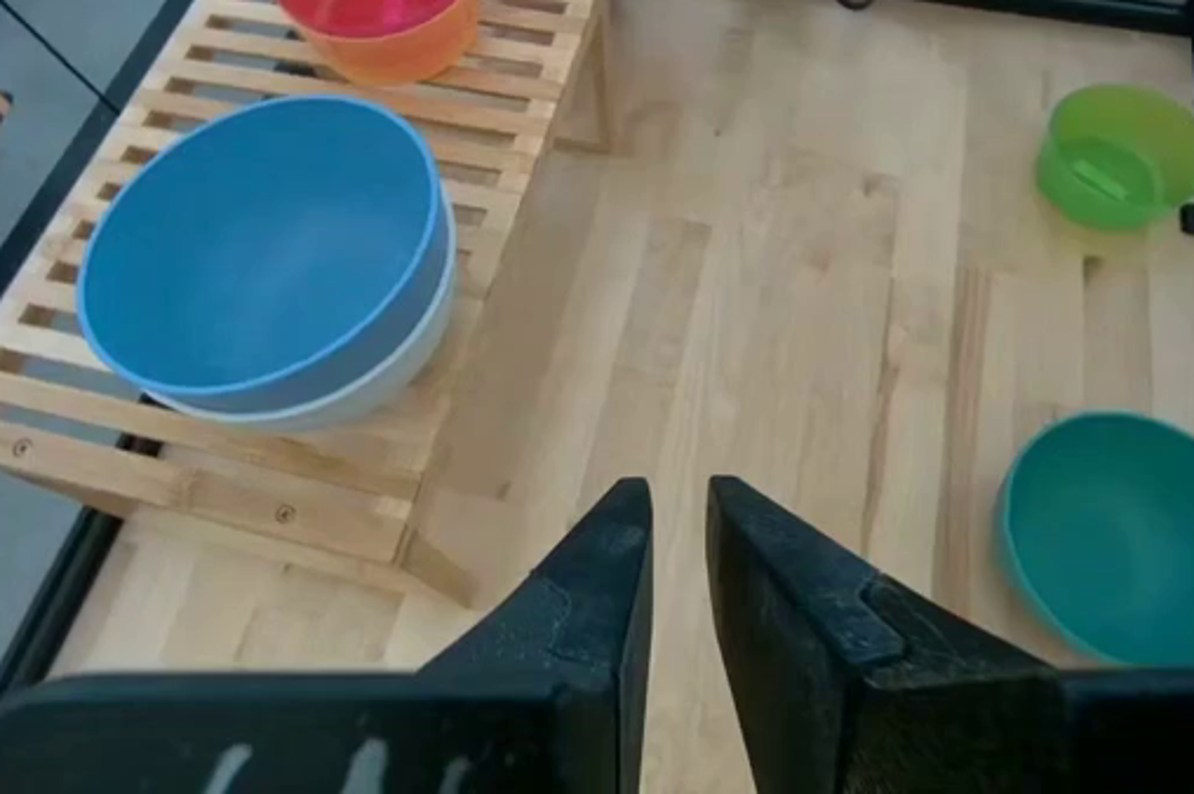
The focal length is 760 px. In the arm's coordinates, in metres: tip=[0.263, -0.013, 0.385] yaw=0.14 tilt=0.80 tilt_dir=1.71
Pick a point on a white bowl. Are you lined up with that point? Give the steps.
White bowl: pixel (339, 407)
Where the gripper would land if lowered straight down: (637, 688)
Offset right in the picture ≈ -0.121 m
Offset up in the picture ≈ 0.091 m
Picture right, in the arm's axes = (cos(yaw), sin(yaw)) = (cos(0.14), sin(0.14)) = (0.990, 0.140)
Picture up, in the arm's axes = (-sin(yaw), cos(yaw)) = (-0.140, 0.990)
Move = offset right × picture right + offset up × picture up = -0.121 × (0.990, 0.140) + 0.091 × (-0.140, 0.990) = (-0.133, 0.073) m
Goal = tip + move = (0.263, -0.013) + (-0.133, 0.073) = (0.130, 0.060) m
Distance to move = √((-0.133)² + 0.073²) = 0.152 m
Lined up (within 0.02 m)? 0.152 ≥ 0.02, so no
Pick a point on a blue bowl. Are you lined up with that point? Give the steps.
Blue bowl: pixel (266, 264)
Where the gripper would land if lowered straight down: (637, 688)
Offset right in the picture ≈ -0.175 m
Offset up in the picture ≈ 0.174 m
Picture right, in the arm's axes = (cos(yaw), sin(yaw)) = (cos(0.14), sin(0.14)) = (0.990, 0.140)
Picture up, in the arm's axes = (-sin(yaw), cos(yaw)) = (-0.140, 0.990)
Move = offset right × picture right + offset up × picture up = -0.175 × (0.990, 0.140) + 0.174 × (-0.140, 0.990) = (-0.198, 0.148) m
Goal = tip + move = (0.263, -0.013) + (-0.198, 0.148) = (0.065, 0.135) m
Distance to move = √((-0.198)² + 0.148²) = 0.247 m
Lined up (within 0.02 m)? 0.247 ≥ 0.02, so no
